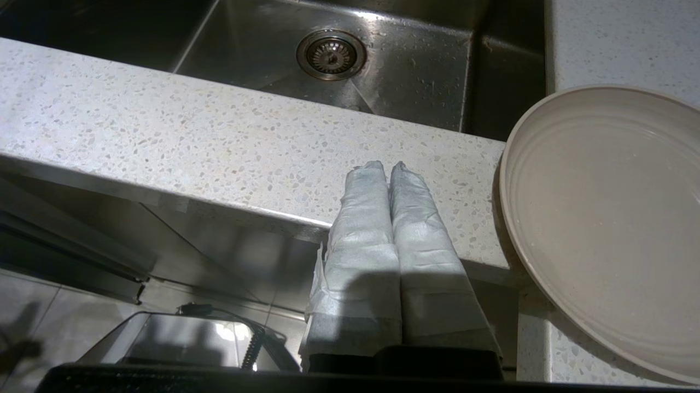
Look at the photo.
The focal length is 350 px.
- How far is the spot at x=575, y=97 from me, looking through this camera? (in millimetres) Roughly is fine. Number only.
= 255
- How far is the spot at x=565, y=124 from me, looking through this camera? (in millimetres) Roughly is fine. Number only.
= 258
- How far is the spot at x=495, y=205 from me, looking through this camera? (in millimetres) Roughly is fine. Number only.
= 231
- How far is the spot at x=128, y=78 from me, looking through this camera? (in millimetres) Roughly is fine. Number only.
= 276
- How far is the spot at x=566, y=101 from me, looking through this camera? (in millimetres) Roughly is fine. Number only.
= 254
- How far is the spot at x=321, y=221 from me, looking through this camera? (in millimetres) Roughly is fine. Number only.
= 227
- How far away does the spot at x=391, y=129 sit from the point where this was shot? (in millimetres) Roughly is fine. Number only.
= 259
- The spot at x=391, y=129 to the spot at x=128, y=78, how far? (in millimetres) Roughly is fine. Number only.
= 212
